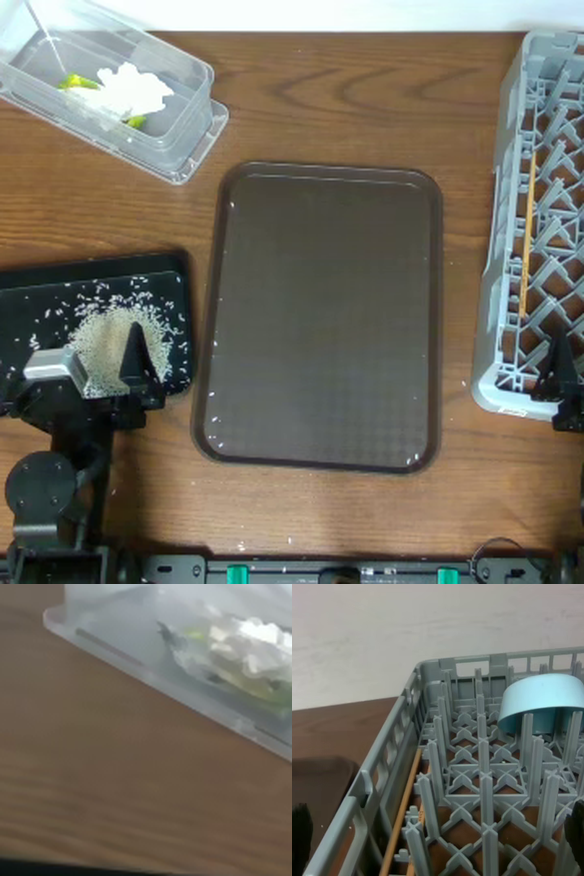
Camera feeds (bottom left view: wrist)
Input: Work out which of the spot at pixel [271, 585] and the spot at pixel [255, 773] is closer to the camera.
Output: The spot at pixel [255, 773].
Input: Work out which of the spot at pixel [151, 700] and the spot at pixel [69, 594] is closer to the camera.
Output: The spot at pixel [151, 700].
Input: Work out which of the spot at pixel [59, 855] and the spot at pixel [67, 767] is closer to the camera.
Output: The spot at pixel [59, 855].
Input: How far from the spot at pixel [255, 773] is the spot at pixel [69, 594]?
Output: 0.238 m.
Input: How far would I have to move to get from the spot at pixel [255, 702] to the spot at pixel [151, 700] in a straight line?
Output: 0.080 m.
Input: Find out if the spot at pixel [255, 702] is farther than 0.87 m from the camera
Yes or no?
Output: No.
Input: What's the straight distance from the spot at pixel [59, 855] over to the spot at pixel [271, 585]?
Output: 0.348 m.
